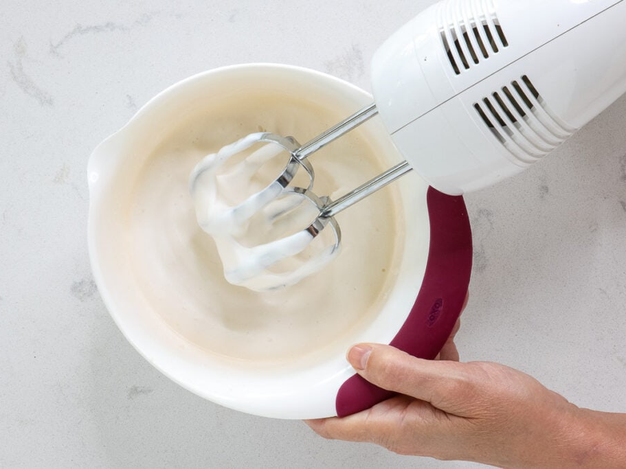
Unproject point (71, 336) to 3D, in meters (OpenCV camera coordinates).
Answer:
(-0.29, 0.12, 0.70)

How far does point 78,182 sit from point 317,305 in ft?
1.05

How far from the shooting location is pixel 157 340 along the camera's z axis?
62 cm

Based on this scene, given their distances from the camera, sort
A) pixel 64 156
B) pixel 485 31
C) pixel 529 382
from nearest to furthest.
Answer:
1. pixel 485 31
2. pixel 529 382
3. pixel 64 156

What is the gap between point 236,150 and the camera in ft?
1.98

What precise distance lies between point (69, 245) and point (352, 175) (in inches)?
13.7

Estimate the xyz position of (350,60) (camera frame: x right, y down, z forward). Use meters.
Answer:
(0.05, -0.21, 0.70)

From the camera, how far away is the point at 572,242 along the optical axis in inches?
28.3

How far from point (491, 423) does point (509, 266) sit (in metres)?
0.24

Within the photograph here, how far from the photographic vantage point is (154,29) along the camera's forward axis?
0.70m

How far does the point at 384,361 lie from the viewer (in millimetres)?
546

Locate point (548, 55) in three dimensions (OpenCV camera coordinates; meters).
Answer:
(0.16, -0.12, 0.40)

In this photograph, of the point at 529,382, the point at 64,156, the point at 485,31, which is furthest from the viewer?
the point at 64,156

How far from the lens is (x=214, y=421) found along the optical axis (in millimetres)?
711

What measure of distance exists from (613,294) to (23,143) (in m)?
0.75

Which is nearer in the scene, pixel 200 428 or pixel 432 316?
pixel 432 316

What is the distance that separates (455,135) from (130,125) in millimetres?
329

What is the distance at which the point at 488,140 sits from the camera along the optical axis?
432 millimetres

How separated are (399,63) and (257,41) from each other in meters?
0.31

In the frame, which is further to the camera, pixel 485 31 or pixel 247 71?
pixel 247 71

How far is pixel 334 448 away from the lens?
72cm

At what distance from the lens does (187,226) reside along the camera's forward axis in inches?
26.6

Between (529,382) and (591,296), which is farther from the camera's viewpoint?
(591,296)
